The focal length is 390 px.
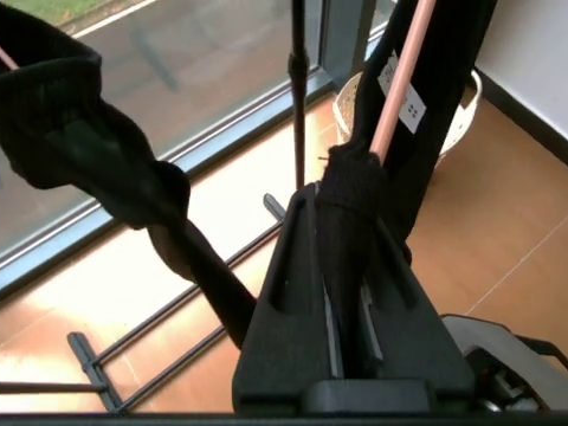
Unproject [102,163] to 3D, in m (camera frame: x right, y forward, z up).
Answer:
(-0.121, 0.259, 0.033)

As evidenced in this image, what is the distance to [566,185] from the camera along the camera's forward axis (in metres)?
1.336

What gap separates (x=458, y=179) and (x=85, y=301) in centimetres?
137.2

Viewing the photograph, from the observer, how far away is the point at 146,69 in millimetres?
1155

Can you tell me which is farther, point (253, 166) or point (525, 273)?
point (253, 166)

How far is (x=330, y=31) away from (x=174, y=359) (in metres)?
1.244

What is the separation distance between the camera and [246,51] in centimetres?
132.4

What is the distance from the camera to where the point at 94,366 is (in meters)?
1.176

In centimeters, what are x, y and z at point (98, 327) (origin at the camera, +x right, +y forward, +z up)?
(-59.4, 124.6, -36.7)

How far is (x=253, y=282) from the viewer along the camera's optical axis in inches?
49.95

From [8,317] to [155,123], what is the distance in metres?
0.804

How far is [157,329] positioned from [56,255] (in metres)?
0.440

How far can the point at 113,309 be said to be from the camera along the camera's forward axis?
4.167ft

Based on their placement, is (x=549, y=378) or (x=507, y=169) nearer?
(x=549, y=378)

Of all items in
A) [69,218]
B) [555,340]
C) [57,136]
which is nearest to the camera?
[57,136]

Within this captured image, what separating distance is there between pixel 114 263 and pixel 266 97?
844 millimetres

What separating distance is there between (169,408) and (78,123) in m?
1.091

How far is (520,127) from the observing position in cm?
146.6

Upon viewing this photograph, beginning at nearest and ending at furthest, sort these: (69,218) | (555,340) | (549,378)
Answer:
(549,378) → (555,340) → (69,218)

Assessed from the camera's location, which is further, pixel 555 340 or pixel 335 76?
pixel 335 76

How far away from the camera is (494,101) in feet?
4.923

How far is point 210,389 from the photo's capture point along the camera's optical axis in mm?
1142

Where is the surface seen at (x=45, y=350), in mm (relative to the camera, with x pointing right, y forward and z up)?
(-751, 1226, -435)
